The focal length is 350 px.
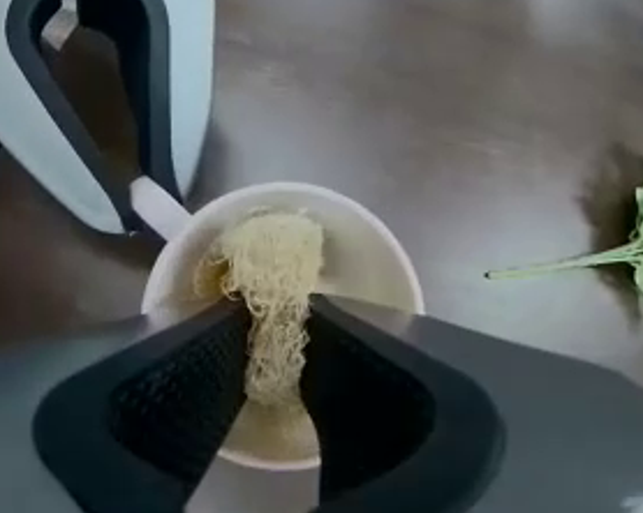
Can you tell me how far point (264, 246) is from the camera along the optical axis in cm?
10.7

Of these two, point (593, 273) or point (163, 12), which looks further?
point (593, 273)

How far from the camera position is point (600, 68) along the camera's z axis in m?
0.28

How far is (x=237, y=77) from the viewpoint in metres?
0.20

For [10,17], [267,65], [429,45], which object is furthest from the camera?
[429,45]

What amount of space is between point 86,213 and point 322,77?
17.5 centimetres

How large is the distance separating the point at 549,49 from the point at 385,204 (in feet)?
0.81

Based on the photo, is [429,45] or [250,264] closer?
[250,264]

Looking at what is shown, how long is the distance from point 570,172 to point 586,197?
2.4 cm

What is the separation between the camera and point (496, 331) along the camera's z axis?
0.22 m

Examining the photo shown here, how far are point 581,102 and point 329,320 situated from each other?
1.070ft

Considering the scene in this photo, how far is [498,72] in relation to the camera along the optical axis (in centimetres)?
24.7

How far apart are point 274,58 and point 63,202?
0.17 m

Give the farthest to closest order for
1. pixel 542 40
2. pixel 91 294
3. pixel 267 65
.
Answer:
pixel 542 40, pixel 267 65, pixel 91 294

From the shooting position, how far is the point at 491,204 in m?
0.23

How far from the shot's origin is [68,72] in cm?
17.2

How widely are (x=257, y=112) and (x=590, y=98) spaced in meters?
0.31

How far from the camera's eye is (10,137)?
7.5 centimetres

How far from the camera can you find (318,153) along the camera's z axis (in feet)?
0.67

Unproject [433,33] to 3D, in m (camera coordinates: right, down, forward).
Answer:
(0.097, -0.172, 0.238)

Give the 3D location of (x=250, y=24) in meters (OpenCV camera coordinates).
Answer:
(-0.049, -0.160, 0.203)

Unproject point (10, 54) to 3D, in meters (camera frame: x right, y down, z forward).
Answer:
(-0.088, -0.049, 0.064)

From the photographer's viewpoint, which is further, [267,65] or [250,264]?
[267,65]
